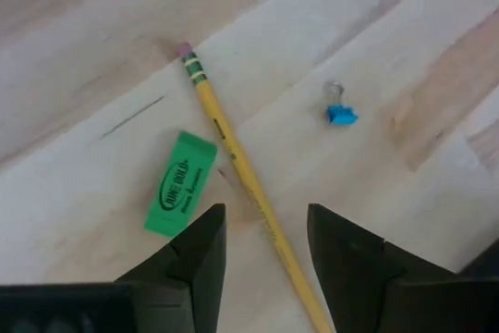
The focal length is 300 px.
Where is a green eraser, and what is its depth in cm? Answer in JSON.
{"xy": [180, 181], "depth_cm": 13.6}
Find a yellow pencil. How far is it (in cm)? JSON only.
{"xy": [243, 173], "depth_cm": 15.1}
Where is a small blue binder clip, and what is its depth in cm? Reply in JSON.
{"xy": [341, 113], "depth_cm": 16.2}
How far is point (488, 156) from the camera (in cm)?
19.9
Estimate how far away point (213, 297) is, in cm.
7.8
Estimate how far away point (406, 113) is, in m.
0.183
